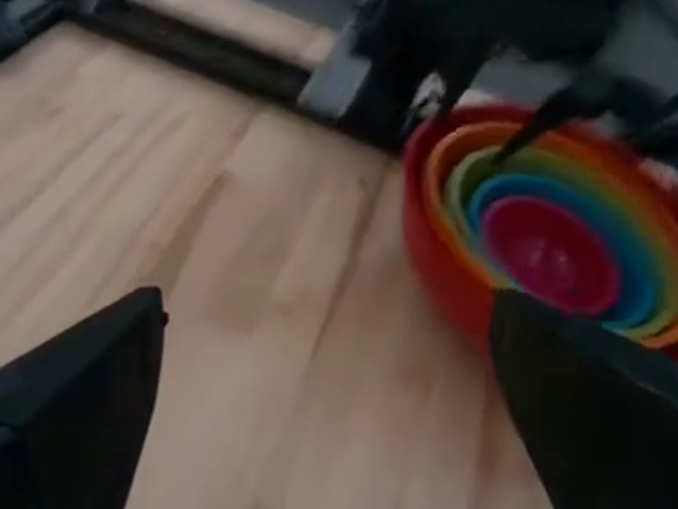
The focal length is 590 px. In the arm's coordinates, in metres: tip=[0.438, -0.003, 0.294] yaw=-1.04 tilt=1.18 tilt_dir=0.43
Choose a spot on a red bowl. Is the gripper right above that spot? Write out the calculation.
Red bowl: pixel (457, 291)
Going straight down, the gripper lands: below the picture
Gap right in the picture ≈ 0.154 m
Gap up in the picture ≈ 0.189 m
Picture right, in the arm's axes = (cos(yaw), sin(yaw)) = (cos(-1.04), sin(-1.04)) = (0.506, -0.862)
Picture up, in the arm's axes = (-sin(yaw), cos(yaw)) = (0.862, 0.506)
Move = gap right × picture right + gap up × picture up = 0.154 × (0.506, -0.862) + 0.189 × (0.862, 0.506) = (0.241, -0.037) m
Target = tip + move = (0.438, -0.003) + (0.241, -0.037) = (0.679, -0.040) m
Distance to move = √(0.241² + (-0.037)²) = 0.244 m
Lined up (within 0.02 m)? 0.244 ≥ 0.02, so no
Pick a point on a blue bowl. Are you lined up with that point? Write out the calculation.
Blue bowl: pixel (631, 311)
Going straight down, the gripper lands: below the picture
Gap right in the picture ≈ 0.307 m
Gap up in the picture ≈ 0.206 m
Picture right, in the arm's axes = (cos(yaw), sin(yaw)) = (cos(-1.04), sin(-1.04)) = (0.506, -0.862)
Picture up, in the arm's axes = (-sin(yaw), cos(yaw)) = (0.862, 0.506)
Move = gap right × picture right + gap up × picture up = 0.307 × (0.506, -0.862) + 0.206 × (0.862, 0.506) = (0.333, -0.160) m
Target = tip + move = (0.438, -0.003) + (0.333, -0.160) = (0.771, -0.163) m
Distance to move = √(0.333² + (-0.160)²) = 0.369 m
Lined up (within 0.02 m)? 0.369 ≥ 0.02, so no
